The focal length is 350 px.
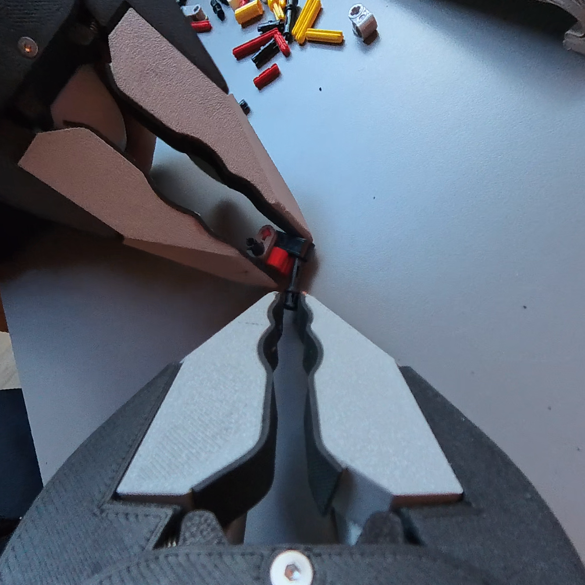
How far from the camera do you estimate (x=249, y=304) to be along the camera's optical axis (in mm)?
170

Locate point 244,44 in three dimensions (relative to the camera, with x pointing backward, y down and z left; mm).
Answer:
(-224, -142, 29)

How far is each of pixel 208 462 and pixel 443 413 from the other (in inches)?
2.10

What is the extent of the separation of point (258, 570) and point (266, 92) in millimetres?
221

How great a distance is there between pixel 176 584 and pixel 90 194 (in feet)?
0.423

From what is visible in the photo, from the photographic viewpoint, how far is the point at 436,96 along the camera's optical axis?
0.159 m

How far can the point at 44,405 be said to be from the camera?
219 millimetres

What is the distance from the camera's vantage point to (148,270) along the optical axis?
0.212 meters

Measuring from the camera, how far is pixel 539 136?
134 mm

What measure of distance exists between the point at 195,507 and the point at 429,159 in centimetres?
14.8

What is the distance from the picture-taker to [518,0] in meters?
0.155

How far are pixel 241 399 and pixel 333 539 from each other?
78 mm

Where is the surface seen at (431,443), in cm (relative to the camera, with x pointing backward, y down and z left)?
(-7.1, 3.2, -2.9)

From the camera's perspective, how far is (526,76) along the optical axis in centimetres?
14.3

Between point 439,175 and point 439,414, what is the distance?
103 mm

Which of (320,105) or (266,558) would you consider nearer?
(266,558)

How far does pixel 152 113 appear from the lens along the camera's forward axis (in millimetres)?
136

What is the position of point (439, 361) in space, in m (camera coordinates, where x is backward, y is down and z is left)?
(-0.123, 0.025, -0.052)

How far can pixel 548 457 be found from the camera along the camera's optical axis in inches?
3.95
